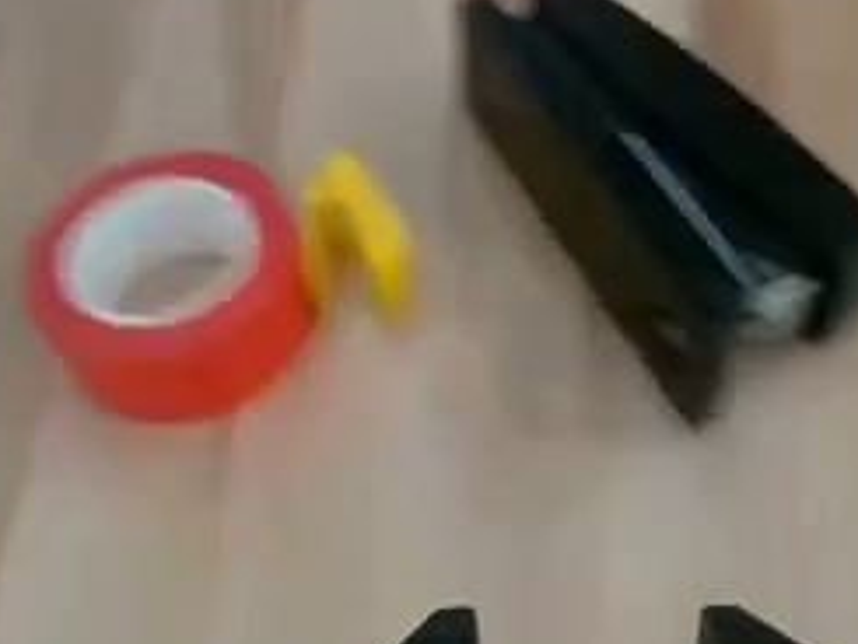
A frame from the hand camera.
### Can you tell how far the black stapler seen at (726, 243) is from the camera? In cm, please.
24.0 cm

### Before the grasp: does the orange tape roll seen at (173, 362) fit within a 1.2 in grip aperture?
No

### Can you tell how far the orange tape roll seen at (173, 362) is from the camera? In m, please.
0.242 m

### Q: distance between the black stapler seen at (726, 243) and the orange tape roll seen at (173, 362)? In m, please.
0.119 m

